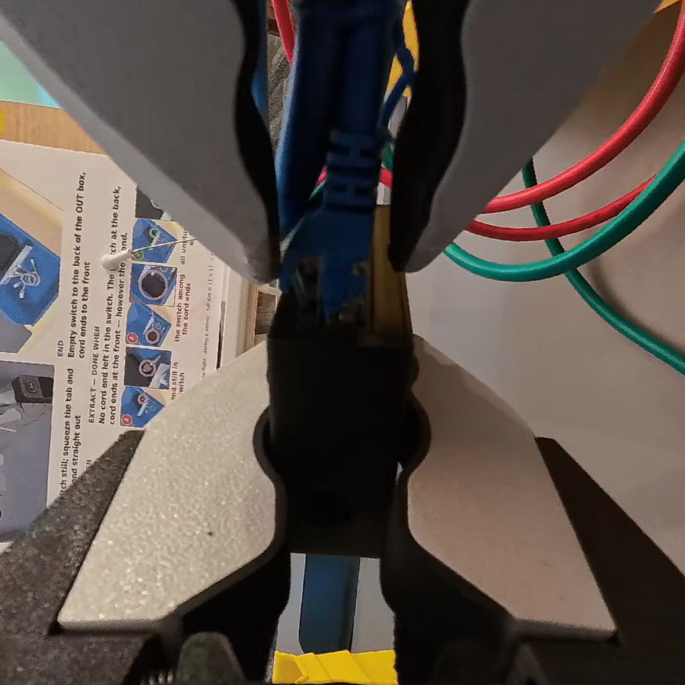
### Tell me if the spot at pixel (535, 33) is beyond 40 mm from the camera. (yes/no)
yes

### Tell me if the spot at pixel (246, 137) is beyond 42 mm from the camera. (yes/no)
yes

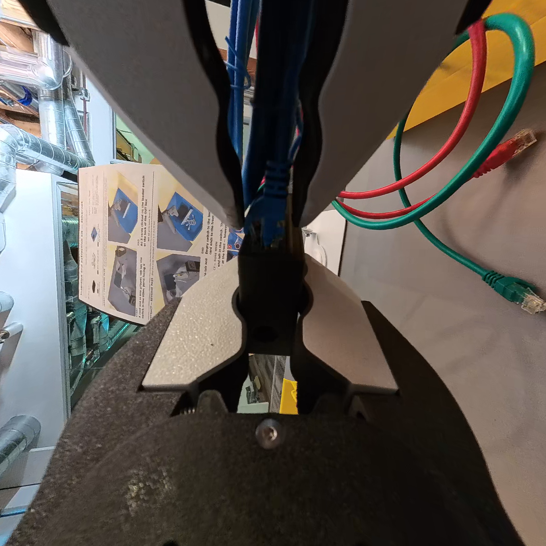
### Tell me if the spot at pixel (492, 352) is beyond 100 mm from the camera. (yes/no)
yes

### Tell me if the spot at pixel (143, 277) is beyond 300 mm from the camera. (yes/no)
yes

